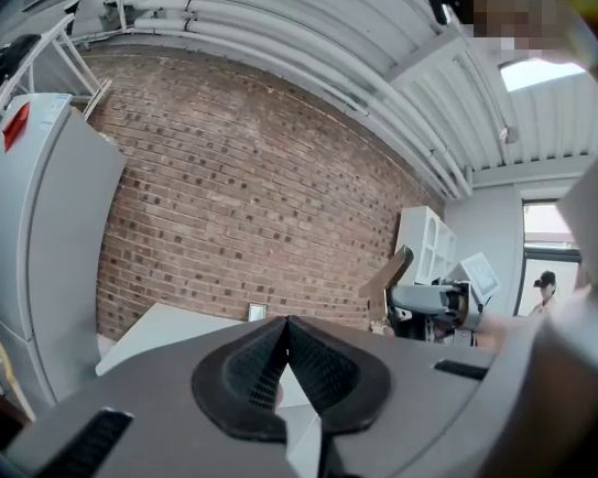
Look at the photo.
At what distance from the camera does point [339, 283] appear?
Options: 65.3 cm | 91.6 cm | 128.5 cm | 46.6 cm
128.5 cm
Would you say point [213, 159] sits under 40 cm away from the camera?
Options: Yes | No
No
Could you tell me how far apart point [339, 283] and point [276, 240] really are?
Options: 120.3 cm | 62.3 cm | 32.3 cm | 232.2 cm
62.3 cm
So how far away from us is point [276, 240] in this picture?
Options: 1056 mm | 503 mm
1056 mm
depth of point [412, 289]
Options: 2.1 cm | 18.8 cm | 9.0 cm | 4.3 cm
18.8 cm
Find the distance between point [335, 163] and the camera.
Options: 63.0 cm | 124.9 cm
124.9 cm
